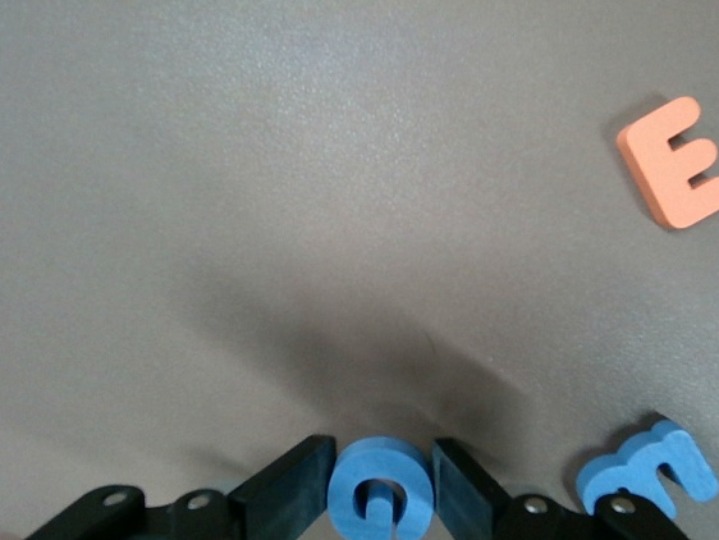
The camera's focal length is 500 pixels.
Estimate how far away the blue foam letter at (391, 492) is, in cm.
14.3
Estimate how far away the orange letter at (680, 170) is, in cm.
13.4
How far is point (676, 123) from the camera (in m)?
0.130
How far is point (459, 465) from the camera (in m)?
0.134
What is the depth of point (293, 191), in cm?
14.0
